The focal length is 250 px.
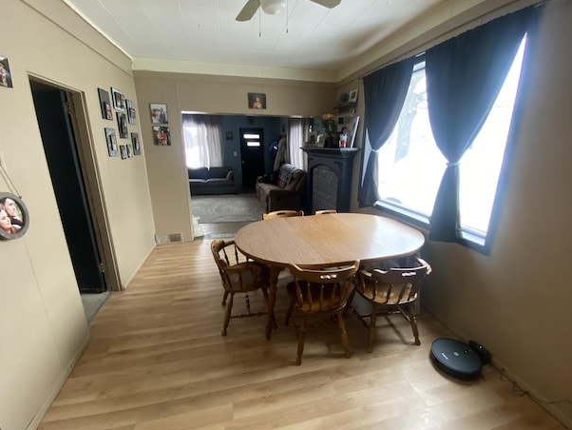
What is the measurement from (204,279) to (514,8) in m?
3.40

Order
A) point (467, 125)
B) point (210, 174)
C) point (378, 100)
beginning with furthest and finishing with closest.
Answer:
point (210, 174) → point (378, 100) → point (467, 125)

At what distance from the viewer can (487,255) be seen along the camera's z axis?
1748mm

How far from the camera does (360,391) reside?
5.15 ft

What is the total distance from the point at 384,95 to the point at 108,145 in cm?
298

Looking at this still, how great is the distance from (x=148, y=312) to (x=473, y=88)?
321 centimetres

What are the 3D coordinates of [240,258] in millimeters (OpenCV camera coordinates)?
(-613, 588, 3382)

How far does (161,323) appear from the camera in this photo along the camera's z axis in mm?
2190

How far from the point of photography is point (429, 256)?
225 cm

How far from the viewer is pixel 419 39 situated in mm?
2262

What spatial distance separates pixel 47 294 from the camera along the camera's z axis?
1592mm

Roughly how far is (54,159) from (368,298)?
299cm

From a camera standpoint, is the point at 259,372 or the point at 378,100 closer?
the point at 259,372

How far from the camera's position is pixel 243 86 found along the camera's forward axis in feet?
12.1

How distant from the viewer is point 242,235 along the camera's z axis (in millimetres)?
2117

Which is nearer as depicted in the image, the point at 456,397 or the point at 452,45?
the point at 456,397

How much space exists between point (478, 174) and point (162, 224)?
4001mm

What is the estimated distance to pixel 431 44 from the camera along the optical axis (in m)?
2.16

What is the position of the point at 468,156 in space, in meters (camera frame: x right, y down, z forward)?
(1.45, -0.46, 1.96)

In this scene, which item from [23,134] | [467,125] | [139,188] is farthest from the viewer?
[139,188]

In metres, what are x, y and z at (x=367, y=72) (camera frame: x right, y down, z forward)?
(1.03, -1.80, 3.13)

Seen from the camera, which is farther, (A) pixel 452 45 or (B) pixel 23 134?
(A) pixel 452 45

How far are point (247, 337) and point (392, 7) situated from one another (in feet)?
9.72
